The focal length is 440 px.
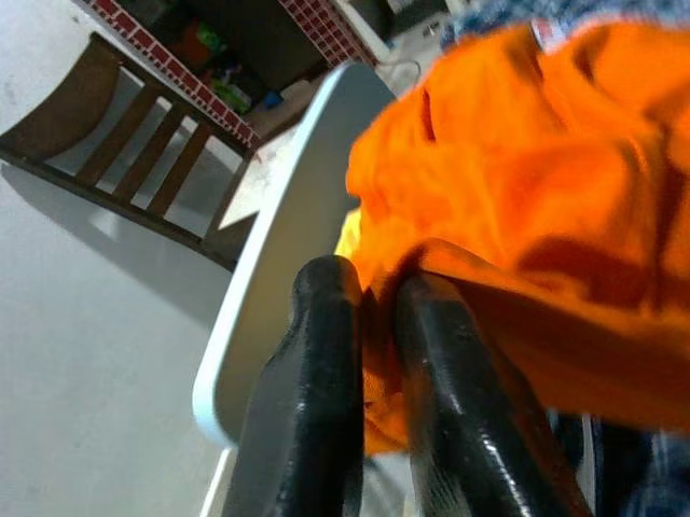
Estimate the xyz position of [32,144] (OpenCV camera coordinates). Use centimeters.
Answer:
(-65.6, -23.5, 90.6)

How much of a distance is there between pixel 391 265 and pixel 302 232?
0.276 meters

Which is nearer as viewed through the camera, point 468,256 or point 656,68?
point 468,256

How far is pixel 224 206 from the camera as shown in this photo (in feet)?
3.497

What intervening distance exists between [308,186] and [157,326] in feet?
2.608

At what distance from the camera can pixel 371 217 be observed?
0.817 ft

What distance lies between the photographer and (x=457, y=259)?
0.305ft

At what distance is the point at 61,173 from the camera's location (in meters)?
0.902

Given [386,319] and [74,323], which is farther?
[74,323]

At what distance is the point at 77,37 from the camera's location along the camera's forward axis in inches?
39.88

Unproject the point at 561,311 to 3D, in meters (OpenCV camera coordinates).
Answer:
(0.045, 0.011, 0.091)

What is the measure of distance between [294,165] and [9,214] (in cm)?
79.2

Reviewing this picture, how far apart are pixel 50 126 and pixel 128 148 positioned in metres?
0.165

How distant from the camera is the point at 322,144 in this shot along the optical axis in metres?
0.407

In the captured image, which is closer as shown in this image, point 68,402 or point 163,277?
point 68,402

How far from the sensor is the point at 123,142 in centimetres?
102.1

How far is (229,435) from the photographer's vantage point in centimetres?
28.0
